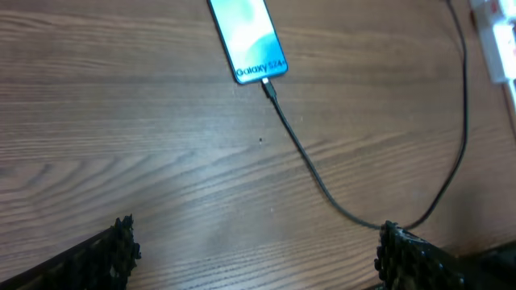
Q: Along the approach direction, how far must the gripper still advance to reach the phone?
A: 11.2 inches
Q: how far sideways is the phone from the tool tip
A: left 0.2 inches
Q: Does the robot need to move its hand up or down, as its camera sees things, to point at the phone?
A: up
